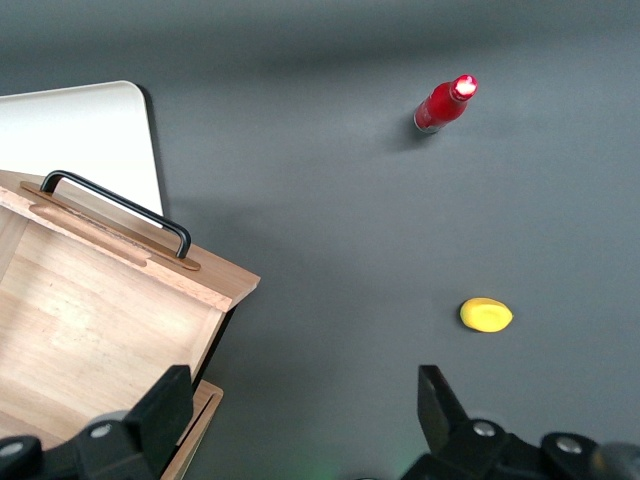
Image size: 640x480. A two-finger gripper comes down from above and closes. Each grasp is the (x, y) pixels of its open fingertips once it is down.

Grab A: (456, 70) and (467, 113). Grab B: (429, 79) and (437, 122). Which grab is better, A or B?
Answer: A

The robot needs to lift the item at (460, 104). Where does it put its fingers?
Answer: [[433, 82], [479, 108]]

